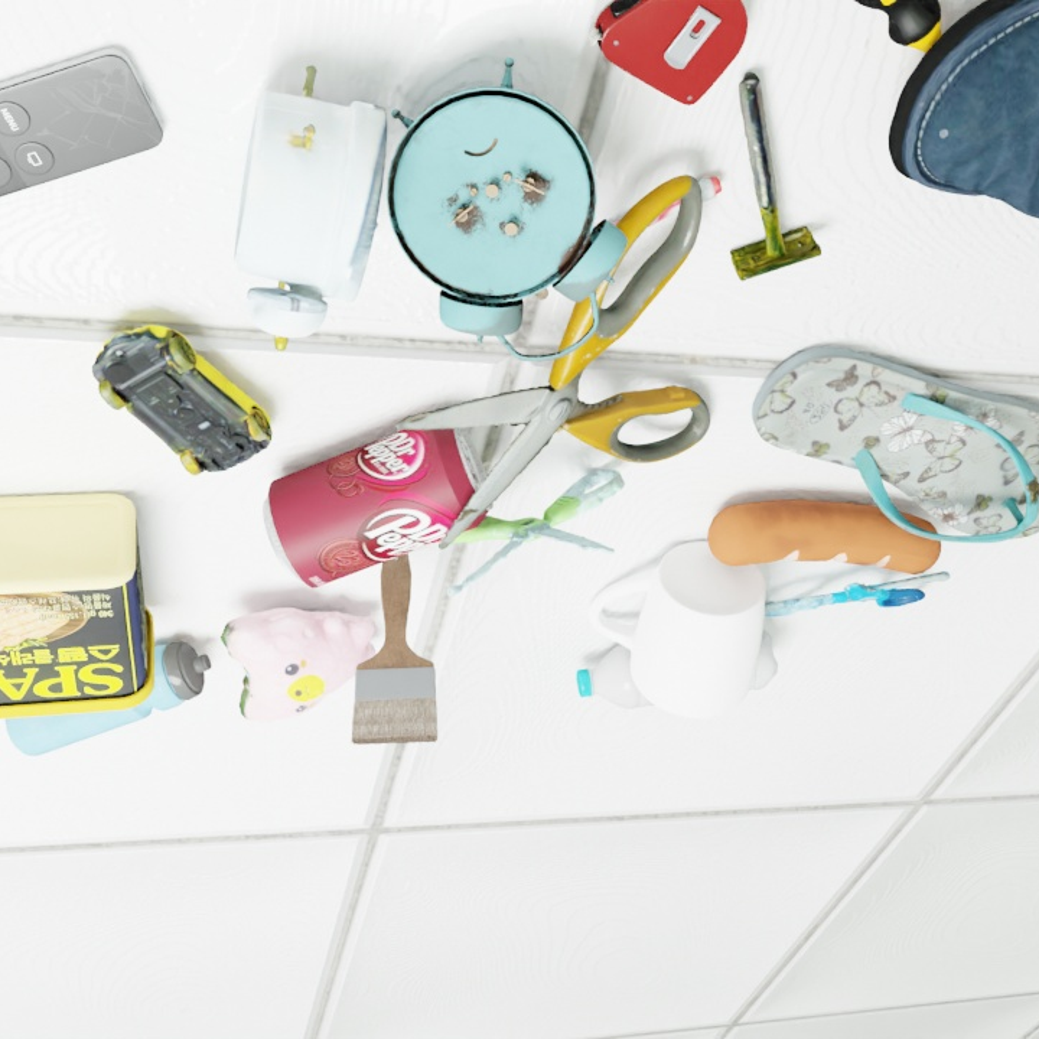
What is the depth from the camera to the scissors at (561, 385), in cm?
67.5
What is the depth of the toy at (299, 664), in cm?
82.1
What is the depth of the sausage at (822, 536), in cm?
83.4
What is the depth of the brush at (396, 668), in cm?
74.1
